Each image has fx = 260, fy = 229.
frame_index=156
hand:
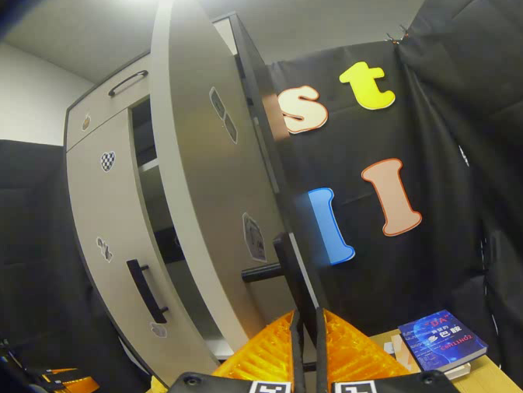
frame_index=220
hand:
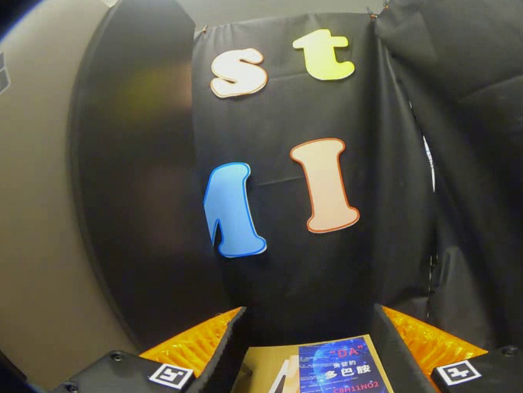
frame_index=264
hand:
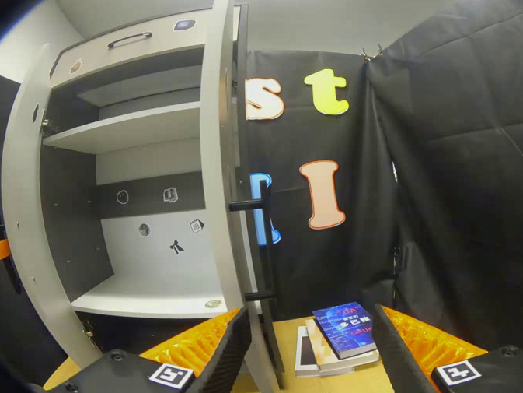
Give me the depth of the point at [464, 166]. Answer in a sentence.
The camera's distance to the point at [464, 166] comes out to 567 millimetres.
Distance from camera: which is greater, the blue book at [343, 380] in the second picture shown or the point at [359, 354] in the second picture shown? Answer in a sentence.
Of the blue book at [343, 380] in the second picture shown and the point at [359, 354] in the second picture shown, the one farther from the camera is the point at [359, 354] in the second picture shown.
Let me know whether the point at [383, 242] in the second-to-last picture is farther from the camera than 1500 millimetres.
no
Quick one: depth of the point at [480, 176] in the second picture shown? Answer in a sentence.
The point at [480, 176] in the second picture shown appears at a camera distance of 397 millimetres.
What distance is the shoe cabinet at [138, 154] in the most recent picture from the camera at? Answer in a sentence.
The shoe cabinet at [138, 154] in the most recent picture lies at roughly 719 millimetres from the camera.
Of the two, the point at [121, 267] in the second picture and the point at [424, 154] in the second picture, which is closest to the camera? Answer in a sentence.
From the camera's viewpoint, the closer of the point at [121, 267] in the second picture and the point at [424, 154] in the second picture is the point at [121, 267] in the second picture.
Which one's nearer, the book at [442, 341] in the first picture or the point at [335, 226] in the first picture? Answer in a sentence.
Of the book at [442, 341] in the first picture and the point at [335, 226] in the first picture, the lower depth value goes to the book at [442, 341] in the first picture.
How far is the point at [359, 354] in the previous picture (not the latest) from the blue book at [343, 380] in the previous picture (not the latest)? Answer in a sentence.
distance from the point at [359, 354] in the previous picture (not the latest) to the blue book at [343, 380] in the previous picture (not the latest) is roughly 91 millimetres
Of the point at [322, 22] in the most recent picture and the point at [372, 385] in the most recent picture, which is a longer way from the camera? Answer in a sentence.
Of the two, the point at [322, 22] in the most recent picture and the point at [372, 385] in the most recent picture, the farther is the point at [322, 22] in the most recent picture.
